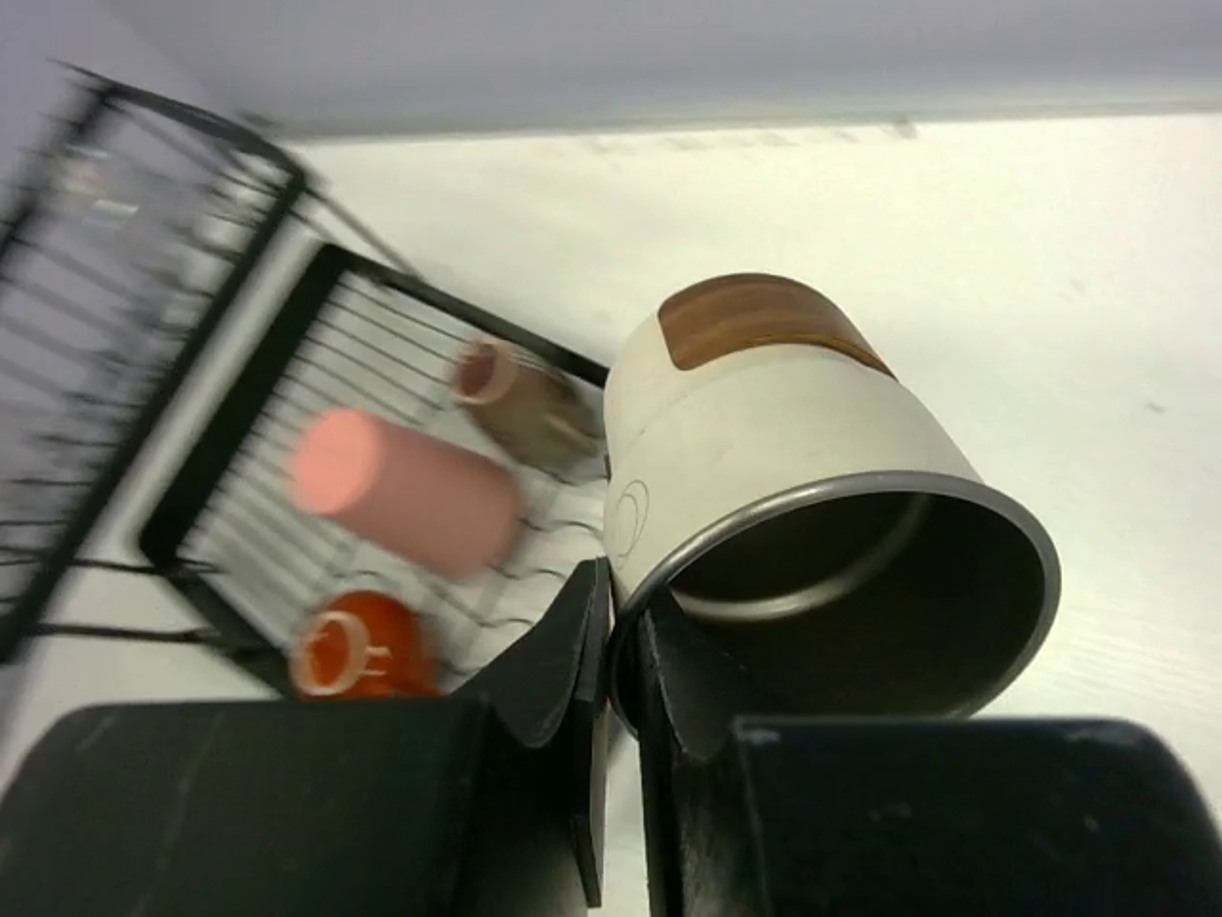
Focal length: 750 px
How far should the pink mug @ [430, 501] move left/right, up/down and forward/back, in the camera's frame, to reach where the small brown cup @ [520, 400] is? (Unit: centimetres)
Answer: 4.9 right, 5.8 up, 1.1 forward
Is the width of the pink mug too great for fingers that open to 20 centimeters? Reply YES or NO.
Answer: NO
Based on the image, is the small brown cup less than 3 centimeters across? Reply YES or NO.
Answer: NO
